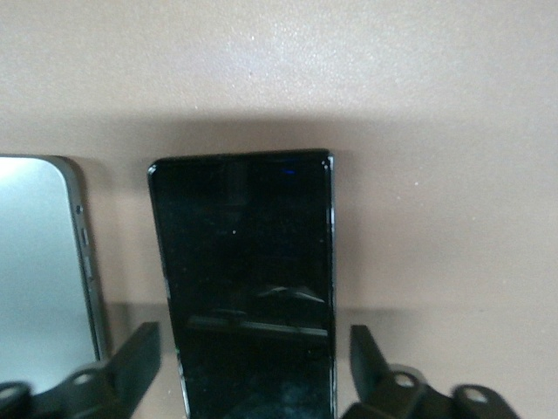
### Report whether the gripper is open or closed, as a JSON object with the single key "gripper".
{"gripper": "open"}

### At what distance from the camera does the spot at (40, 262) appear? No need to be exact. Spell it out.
Fourteen centimetres

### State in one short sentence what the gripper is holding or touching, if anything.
The gripper doesn't appear to be holding anything.

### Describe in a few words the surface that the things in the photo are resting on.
A plain, light beige surface

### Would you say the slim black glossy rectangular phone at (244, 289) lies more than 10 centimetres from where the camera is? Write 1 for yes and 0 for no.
1

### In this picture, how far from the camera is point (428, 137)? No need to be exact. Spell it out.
Thirteen centimetres

